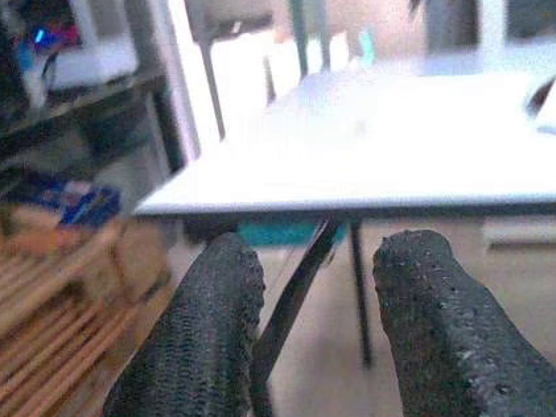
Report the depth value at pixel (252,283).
89 millimeters
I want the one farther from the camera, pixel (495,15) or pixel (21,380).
pixel (495,15)
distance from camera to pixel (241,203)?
419 millimeters
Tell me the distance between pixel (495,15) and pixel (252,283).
1398 millimeters
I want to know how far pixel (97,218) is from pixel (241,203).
916 millimeters
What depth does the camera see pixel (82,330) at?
1104 millimeters
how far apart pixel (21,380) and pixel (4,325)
193 millimeters
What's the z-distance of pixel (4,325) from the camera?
803 millimeters
